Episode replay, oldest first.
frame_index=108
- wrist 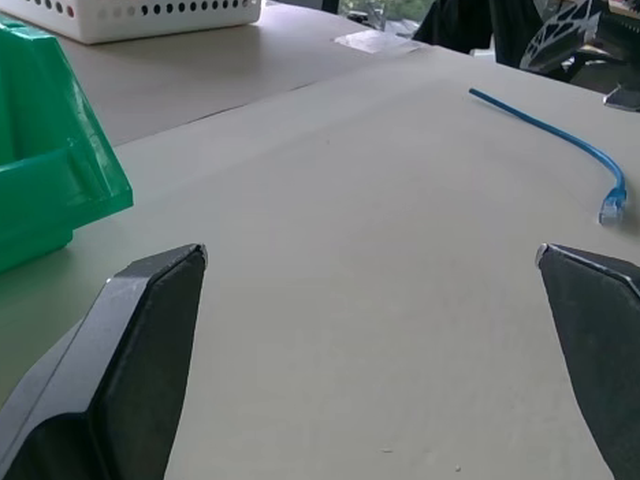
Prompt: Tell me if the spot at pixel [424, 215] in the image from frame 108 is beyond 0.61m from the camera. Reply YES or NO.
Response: NO

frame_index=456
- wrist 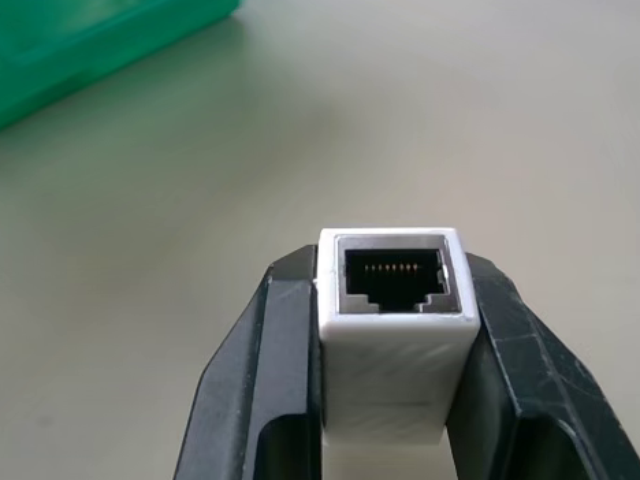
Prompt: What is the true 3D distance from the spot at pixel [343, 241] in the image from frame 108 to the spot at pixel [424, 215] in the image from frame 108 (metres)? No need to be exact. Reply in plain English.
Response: Around 0.06m, point to point.

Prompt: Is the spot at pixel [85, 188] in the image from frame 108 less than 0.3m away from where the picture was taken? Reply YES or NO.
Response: YES

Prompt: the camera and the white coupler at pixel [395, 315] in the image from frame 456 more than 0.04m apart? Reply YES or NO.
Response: YES

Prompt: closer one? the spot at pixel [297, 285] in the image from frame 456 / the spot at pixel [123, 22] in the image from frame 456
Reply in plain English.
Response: The spot at pixel [297, 285] in the image from frame 456, by the look of it.

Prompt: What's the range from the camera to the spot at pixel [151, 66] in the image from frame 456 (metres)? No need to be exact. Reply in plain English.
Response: About 0.17m from the camera.

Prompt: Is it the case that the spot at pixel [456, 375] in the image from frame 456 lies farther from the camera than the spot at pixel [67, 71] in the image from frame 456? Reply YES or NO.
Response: NO

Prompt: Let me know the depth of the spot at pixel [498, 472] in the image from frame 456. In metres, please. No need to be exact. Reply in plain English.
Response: Approximately 0.06m.

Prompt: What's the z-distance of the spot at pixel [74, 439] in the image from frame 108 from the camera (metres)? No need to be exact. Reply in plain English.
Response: Looks like 0.06m.

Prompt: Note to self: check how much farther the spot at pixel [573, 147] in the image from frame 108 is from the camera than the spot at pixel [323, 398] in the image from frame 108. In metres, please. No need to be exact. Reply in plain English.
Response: 0.23m, approximately.

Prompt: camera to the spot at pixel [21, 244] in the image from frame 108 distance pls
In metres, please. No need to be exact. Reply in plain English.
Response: Roughly 0.19m from the viewpoint.

